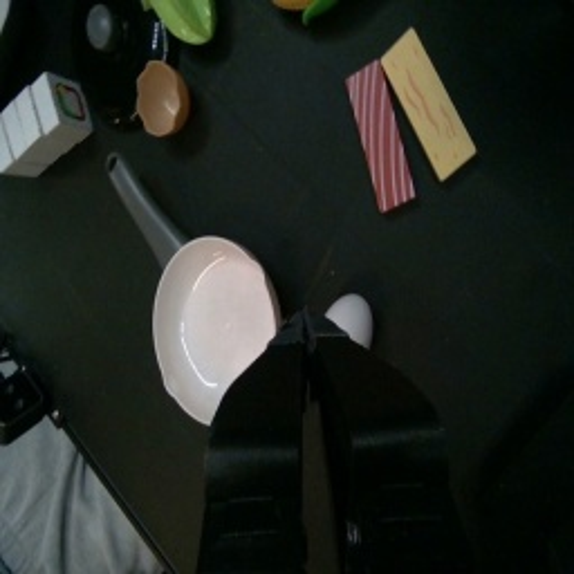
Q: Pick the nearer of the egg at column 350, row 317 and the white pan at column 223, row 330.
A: The egg.
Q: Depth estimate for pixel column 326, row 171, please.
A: 27.6 centimeters.
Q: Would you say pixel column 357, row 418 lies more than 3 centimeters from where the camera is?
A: Yes.
